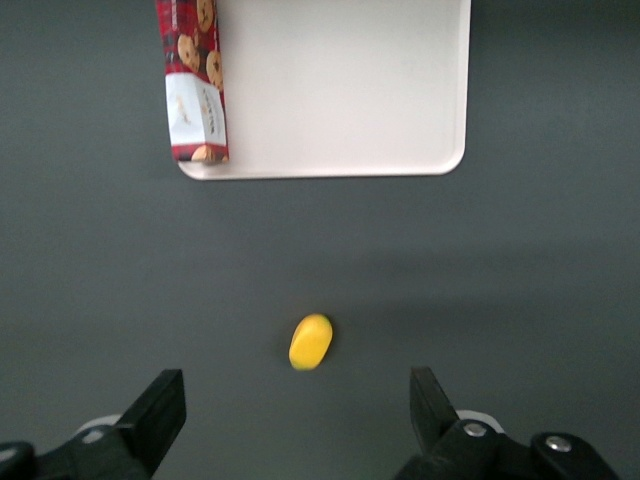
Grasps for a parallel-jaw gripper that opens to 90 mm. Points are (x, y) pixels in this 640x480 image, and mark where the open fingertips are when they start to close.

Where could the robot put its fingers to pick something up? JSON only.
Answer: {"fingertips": [[289, 327], [331, 349]]}

